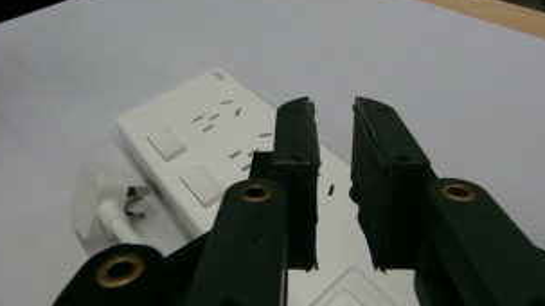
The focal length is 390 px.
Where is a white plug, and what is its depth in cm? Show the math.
Position in the image: (103, 191)
Endpoints: (103, 234), (115, 169)
Span in the image = √((115 − 103)² + (234 − 169)²) = 66 px
True span ≈ 3.4 cm
Distance from the camera = focal length × true span ÷ span in the image = 390 × 3.4 ÷ 66 = 20.1 cm
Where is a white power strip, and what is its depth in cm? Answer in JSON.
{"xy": [196, 132], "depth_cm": 24.8}
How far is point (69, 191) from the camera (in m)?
0.247
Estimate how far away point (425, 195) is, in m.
0.073
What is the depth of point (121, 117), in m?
0.263
